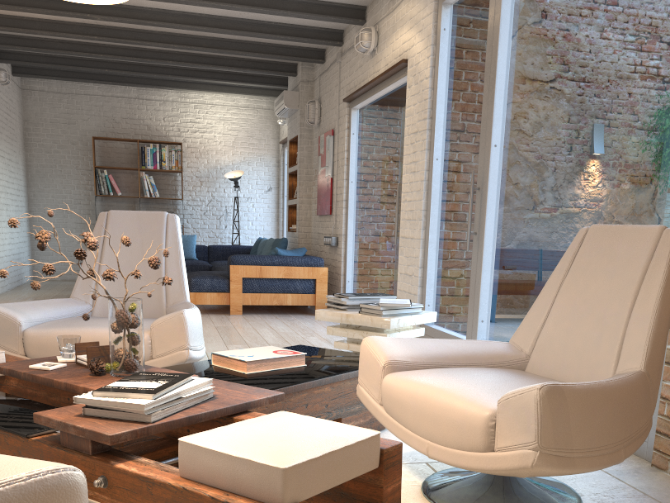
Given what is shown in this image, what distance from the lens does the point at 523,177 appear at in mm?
4395

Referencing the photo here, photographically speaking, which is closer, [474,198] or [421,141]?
[474,198]

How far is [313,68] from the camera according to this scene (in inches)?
391

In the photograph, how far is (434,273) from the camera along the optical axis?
5.73 m

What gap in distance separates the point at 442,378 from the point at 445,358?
0.97 feet

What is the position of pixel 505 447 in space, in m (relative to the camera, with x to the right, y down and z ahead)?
(0.50, 0.56, 2.02)

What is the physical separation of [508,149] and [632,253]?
6.77ft

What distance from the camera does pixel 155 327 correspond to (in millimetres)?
3448

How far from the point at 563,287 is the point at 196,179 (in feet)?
33.2

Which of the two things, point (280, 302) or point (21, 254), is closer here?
point (280, 302)

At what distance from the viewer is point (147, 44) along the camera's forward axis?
8.84 metres

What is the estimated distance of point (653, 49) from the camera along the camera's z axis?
10.9 feet

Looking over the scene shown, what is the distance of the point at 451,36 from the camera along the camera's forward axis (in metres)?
5.62

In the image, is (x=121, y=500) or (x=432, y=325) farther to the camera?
(x=432, y=325)

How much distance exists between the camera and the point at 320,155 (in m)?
9.31

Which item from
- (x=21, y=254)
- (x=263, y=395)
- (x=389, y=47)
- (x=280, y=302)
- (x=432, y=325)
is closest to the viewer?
(x=263, y=395)

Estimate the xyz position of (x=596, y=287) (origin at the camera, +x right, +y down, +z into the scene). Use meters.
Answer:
(0.98, 0.13, 2.70)

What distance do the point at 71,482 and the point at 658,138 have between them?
288 cm

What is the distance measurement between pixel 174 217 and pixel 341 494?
2.65 metres

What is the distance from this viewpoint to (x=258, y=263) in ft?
25.9

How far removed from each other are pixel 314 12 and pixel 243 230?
5.58 meters

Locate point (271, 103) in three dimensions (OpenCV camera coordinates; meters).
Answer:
(-1.04, -2.35, 12.58)

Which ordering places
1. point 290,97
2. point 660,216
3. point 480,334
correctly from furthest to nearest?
point 290,97
point 480,334
point 660,216
